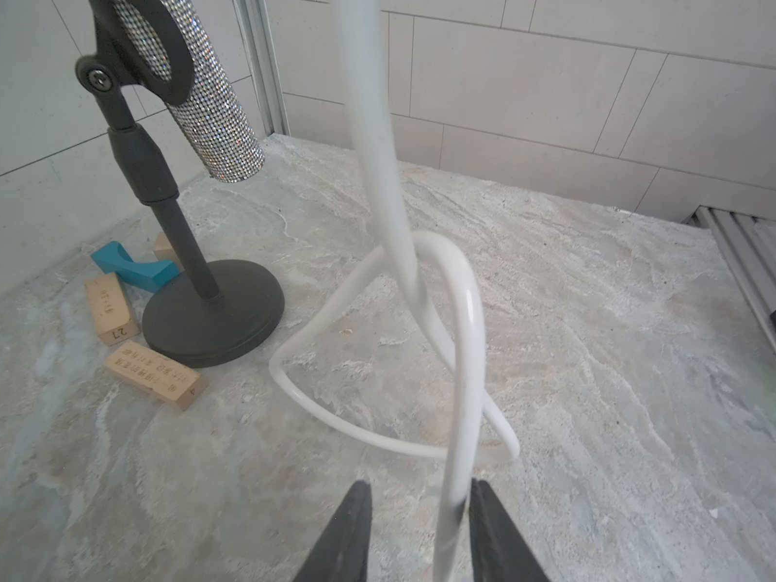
From the camera's perspective, should a hand pushing the teal block @ [133, 270] sideways toward the gripper start on its right or left side?
Left
After mirroring the image left-to-right, is the black stand @ [211, 313] on the left or right side?
Right
